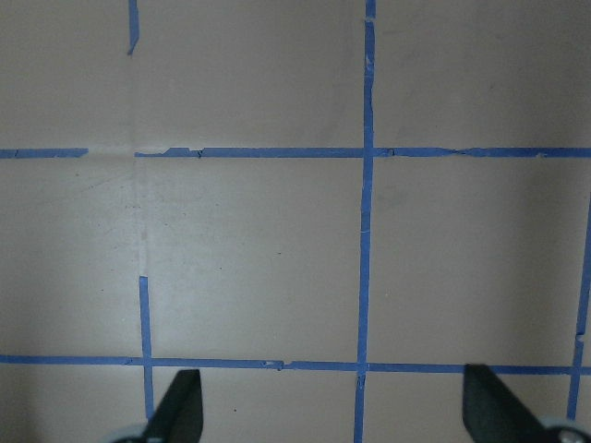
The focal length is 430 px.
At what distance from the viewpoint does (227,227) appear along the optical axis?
0.469 m

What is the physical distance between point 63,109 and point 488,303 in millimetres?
508

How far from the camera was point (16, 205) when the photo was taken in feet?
1.558

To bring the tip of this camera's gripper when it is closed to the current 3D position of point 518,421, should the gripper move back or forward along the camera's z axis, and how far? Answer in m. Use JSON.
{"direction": "back", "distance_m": 0.049}

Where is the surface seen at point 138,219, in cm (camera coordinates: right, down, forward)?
(-17.9, 0.1, 47.2)

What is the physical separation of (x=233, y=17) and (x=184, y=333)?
347mm

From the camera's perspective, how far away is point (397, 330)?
47.7 cm

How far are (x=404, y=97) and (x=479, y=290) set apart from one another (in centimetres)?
22.4

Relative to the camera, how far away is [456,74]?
0.437 metres

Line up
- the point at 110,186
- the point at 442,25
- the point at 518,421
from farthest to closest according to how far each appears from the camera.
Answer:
1. the point at 110,186
2. the point at 442,25
3. the point at 518,421

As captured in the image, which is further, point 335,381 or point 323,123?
point 335,381

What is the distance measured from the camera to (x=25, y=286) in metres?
0.488

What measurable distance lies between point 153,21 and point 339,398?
459 millimetres

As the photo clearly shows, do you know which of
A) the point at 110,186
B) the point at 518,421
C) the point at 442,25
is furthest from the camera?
the point at 110,186

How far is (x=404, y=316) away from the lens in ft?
1.557

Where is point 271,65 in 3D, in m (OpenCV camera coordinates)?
(-0.031, -0.159, 0.443)

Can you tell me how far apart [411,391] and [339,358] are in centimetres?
9.1

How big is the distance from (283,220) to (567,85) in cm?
32.4

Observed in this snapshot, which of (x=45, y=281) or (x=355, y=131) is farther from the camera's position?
(x=45, y=281)

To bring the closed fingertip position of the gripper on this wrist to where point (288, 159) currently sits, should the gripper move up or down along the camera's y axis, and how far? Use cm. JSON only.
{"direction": "up", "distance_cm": 12.4}

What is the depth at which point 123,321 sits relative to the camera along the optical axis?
48.9 centimetres

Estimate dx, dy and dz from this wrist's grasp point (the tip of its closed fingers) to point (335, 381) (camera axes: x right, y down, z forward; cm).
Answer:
(2.9, 12.7, 32.9)

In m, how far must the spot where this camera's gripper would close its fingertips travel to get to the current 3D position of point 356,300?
0.321

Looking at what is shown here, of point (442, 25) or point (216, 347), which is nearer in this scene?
point (442, 25)

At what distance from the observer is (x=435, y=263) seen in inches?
18.31

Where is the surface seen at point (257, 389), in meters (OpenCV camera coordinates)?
(-0.051, 0.198, 0.494)

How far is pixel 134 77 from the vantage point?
0.451 meters
